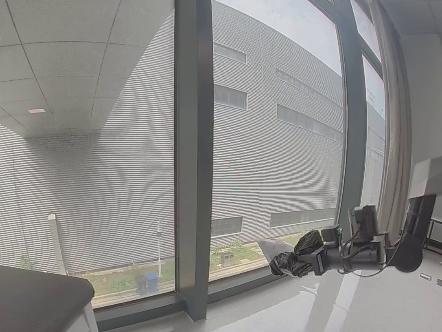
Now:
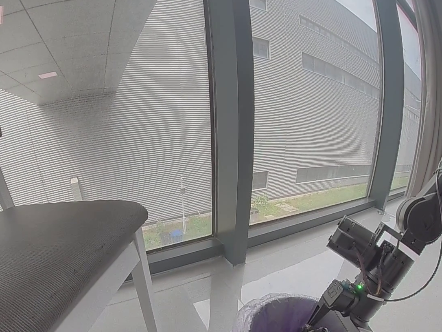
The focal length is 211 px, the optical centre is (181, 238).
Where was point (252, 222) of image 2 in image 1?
[215, 277]
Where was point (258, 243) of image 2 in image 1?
[220, 298]
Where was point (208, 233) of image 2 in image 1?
[172, 287]
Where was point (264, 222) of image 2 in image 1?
[227, 277]
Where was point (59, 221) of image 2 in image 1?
[17, 296]
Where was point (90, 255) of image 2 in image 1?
out of view
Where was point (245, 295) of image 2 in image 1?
out of view
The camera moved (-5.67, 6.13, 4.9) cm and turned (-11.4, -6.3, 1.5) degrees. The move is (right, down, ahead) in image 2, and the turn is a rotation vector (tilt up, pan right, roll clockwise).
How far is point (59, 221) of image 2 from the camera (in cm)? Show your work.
Same point in image 1: (17, 296)
Lens distortion: too large to triangulate
Depth: about 26.7 cm
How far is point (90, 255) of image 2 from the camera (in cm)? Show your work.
Same point in image 1: out of view, so can't triangulate
Depth: about 20.2 cm
